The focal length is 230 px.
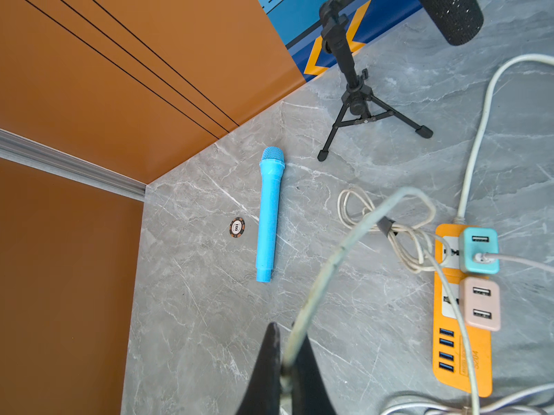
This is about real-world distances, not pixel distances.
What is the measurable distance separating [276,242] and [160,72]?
15.19 inches

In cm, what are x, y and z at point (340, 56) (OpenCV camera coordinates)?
(7.7, -16.9, 27.4)

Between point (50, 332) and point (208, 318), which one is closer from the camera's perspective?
point (208, 318)

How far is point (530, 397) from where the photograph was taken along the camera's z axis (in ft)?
0.734

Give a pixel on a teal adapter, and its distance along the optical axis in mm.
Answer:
[471,250], 217 mm

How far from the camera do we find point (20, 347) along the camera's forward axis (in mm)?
485

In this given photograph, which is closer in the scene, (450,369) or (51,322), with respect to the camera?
(450,369)

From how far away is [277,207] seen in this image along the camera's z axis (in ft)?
1.406

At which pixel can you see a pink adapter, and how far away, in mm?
(481, 303), 203 mm

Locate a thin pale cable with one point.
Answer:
(323,274)

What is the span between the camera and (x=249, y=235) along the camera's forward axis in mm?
470

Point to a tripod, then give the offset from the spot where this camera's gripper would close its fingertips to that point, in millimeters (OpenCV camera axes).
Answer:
(356, 108), offset (107, -179, 224)

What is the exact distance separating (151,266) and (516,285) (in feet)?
2.289

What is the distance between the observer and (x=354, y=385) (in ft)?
1.003

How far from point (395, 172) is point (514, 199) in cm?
13.6

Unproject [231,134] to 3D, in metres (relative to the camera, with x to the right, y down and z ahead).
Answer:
(-0.115, -0.173, 0.590)

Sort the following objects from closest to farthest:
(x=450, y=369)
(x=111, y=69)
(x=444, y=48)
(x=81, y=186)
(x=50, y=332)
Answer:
(x=450, y=369) < (x=444, y=48) < (x=111, y=69) < (x=50, y=332) < (x=81, y=186)

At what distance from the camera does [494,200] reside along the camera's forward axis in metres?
0.275

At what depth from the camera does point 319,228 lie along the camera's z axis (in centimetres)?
39.2

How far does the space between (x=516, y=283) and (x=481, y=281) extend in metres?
0.087

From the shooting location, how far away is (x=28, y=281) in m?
0.519
